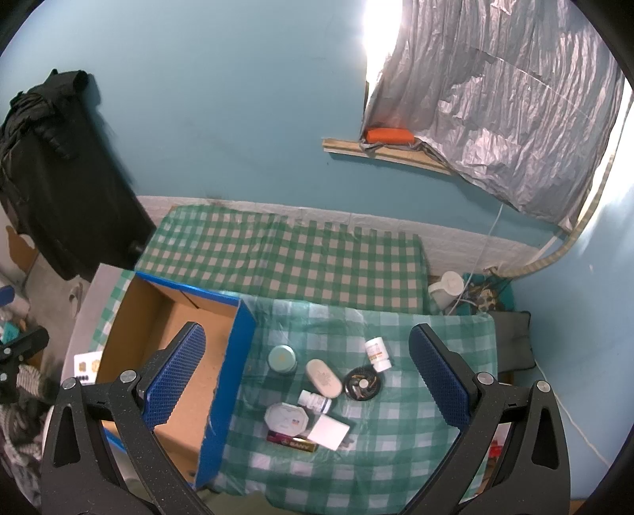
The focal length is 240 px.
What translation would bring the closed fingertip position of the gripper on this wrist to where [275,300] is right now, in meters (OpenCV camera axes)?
(-0.060, 0.046, 0.322)

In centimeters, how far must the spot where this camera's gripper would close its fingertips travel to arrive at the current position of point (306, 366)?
27.5

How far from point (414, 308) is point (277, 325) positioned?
0.542m

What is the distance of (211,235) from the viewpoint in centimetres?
97.7

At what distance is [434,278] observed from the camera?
113.2 cm

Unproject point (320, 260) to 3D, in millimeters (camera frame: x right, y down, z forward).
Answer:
(50, 15, 893)

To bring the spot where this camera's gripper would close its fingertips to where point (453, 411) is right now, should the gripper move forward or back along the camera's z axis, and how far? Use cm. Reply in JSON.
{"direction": "back", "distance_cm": 6.8}

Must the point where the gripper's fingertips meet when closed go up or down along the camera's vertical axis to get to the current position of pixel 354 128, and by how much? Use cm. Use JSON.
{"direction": "up", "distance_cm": 40.6}

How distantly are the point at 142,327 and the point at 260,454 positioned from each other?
32.0cm

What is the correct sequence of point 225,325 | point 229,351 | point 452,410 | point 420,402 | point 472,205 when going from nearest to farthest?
point 452,410 → point 229,351 → point 420,402 → point 225,325 → point 472,205

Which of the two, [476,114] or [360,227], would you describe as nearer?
[476,114]

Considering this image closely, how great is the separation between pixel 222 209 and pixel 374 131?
27.93 inches

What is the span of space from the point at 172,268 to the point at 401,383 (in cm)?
91.0

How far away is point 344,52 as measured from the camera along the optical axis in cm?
44.0

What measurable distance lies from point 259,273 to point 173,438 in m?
0.618

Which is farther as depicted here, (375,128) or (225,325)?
(375,128)

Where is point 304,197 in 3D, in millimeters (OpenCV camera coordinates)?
(-9, -222, 913)

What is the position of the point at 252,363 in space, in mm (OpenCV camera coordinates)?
(-95, 186, 388)

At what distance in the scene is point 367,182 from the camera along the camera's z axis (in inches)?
30.96

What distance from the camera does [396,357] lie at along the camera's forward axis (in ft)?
1.263

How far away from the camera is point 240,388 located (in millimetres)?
363

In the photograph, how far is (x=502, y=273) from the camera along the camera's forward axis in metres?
0.990

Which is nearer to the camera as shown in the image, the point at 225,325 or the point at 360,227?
the point at 225,325

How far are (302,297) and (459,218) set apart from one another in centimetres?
67.4

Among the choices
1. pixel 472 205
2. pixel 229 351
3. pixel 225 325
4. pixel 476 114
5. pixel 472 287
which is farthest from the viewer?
pixel 472 287

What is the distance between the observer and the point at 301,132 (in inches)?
26.56

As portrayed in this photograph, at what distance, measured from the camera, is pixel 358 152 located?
66.2cm
